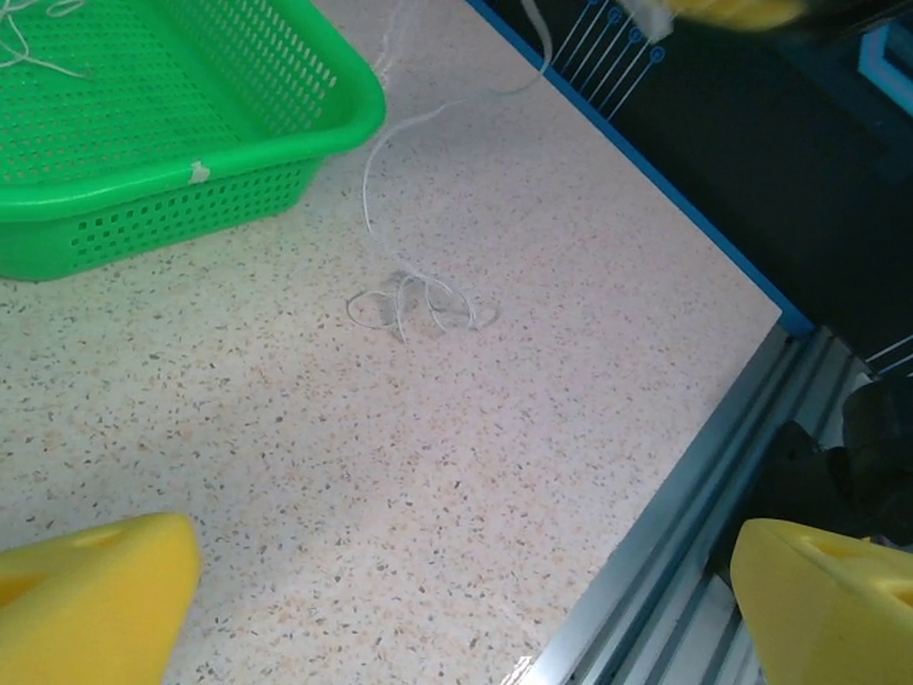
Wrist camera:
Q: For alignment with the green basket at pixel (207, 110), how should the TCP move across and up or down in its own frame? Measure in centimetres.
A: 19.3 cm left, 4.0 cm up.
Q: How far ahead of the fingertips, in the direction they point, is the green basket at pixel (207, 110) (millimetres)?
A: 371 mm.
